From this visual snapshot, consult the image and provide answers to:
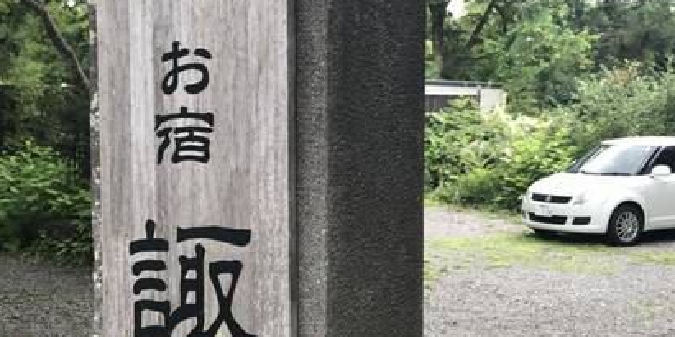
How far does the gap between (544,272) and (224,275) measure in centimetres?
870

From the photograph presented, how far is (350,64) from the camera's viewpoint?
198 centimetres

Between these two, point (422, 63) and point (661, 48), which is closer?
point (422, 63)

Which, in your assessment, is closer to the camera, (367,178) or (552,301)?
(367,178)

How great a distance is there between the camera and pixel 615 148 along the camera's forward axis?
1284 cm

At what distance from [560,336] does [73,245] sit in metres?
5.57

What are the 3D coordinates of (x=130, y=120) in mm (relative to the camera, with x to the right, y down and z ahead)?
(-473, -109, 2054)

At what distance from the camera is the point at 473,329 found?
7.59 m

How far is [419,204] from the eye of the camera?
2.25 meters

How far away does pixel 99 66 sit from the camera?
81.6 inches

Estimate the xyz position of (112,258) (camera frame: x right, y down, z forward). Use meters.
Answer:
(-0.52, 0.21, 2.07)

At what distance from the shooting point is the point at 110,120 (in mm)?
2069

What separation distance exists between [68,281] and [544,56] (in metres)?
22.0

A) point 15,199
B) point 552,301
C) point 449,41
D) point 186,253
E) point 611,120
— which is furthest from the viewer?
point 449,41

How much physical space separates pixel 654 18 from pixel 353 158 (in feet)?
102

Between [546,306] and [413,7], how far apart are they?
677 cm

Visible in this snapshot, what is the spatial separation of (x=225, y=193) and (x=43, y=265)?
28.4 ft

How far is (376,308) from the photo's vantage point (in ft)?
6.87

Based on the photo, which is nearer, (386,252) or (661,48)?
(386,252)

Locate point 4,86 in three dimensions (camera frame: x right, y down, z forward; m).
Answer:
(-6.19, -1.53, 16.48)

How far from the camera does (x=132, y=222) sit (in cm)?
205

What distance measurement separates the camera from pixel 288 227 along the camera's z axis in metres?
1.93

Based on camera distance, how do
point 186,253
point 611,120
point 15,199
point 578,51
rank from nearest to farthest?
1. point 186,253
2. point 15,199
3. point 611,120
4. point 578,51
